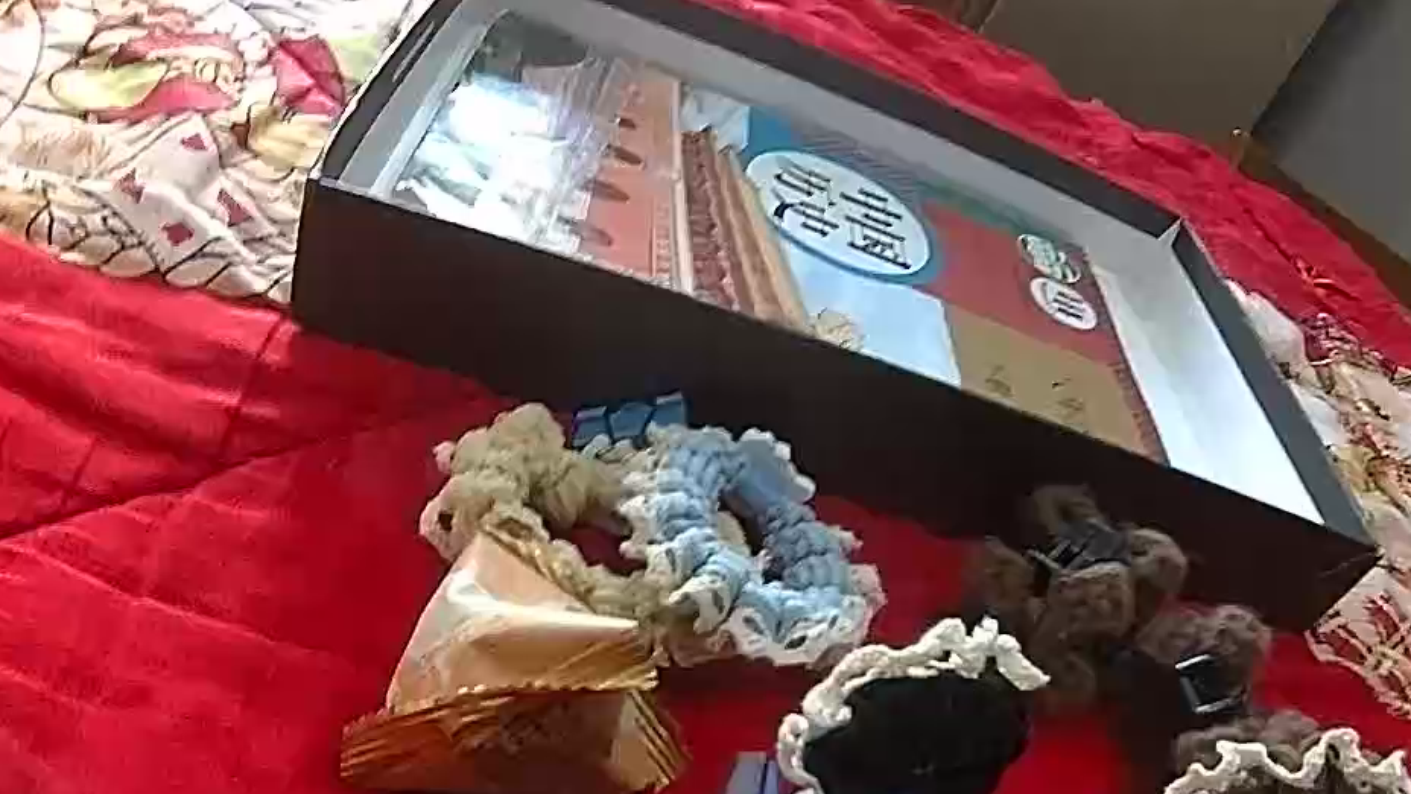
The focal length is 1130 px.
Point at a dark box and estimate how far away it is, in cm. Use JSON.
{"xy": [514, 133], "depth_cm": 33.9}
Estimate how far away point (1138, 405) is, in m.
0.396
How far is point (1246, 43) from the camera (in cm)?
148.7
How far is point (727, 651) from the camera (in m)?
0.217
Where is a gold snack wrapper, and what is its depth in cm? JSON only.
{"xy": [522, 697], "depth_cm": 17.0}
